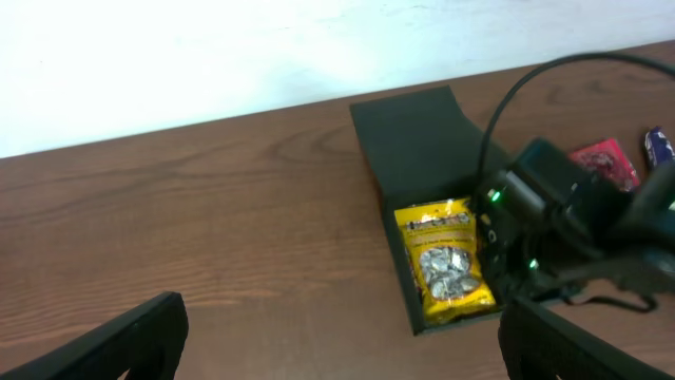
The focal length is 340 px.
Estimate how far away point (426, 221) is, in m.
0.470
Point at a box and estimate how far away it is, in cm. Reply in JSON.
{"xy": [420, 137], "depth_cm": 58.0}
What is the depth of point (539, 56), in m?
0.681
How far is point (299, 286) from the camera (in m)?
0.506
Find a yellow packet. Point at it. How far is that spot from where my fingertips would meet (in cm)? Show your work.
Where the fingertips would meet: at (336, 311), depth: about 9.5 cm
Yellow packet: at (437, 225), depth: about 46.3 cm
Forward = object depth - fingertip depth = 46.3 - 9.5 = 36.8 cm
Right of the fingertips: about 13.2 cm
Down from the fingertips: about 1.4 cm
Total distance = sqrt(forward^2 + right^2 + down^2) = sqrt(36.8^2 + 13.2^2 + 1.4^2) = 39.1 cm
